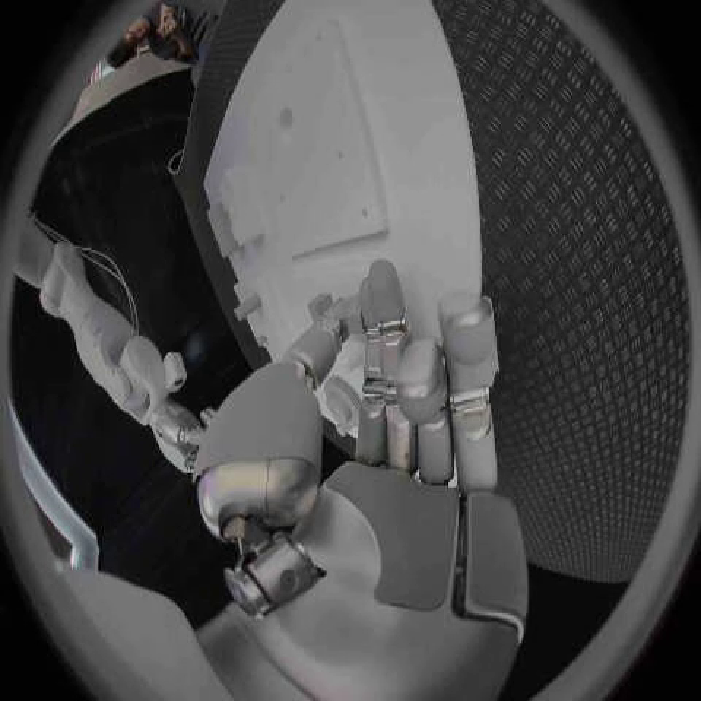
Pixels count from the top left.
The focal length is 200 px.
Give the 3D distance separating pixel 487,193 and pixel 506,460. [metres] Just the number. 0.161
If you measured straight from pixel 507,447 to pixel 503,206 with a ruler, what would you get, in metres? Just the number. 0.139
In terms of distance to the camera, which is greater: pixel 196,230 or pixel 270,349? pixel 196,230
